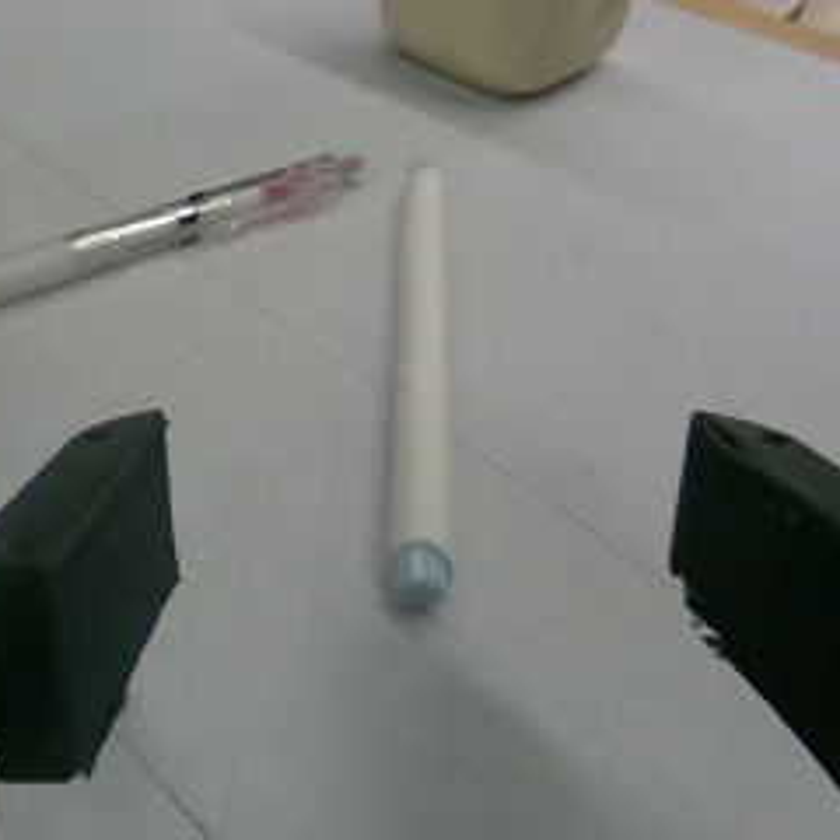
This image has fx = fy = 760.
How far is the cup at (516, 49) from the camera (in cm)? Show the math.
Real span ≈ 8.1 cm
Edges: (400, 49), (607, 49)
Apparent span = 607 - 400 = 207 px
Depth = focal length × real span / apparent span = 760 × 8.1 / 207 = 29.7 cm
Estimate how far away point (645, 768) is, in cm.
13.0
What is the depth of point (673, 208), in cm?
24.9
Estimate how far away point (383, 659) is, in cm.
14.0
